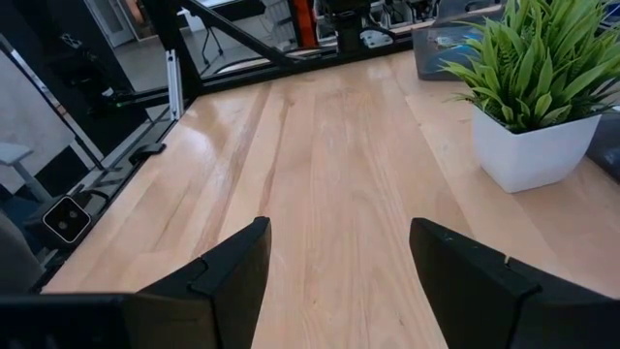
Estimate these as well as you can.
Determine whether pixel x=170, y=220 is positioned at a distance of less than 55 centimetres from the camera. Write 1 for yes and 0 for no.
1
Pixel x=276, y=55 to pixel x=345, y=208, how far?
46.0 centimetres
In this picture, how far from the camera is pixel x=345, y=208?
31.4 centimetres
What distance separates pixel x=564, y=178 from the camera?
27.8 centimetres
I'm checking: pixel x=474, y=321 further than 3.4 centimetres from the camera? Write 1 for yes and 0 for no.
1
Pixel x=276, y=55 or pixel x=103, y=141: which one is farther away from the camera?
Pixel x=103, y=141
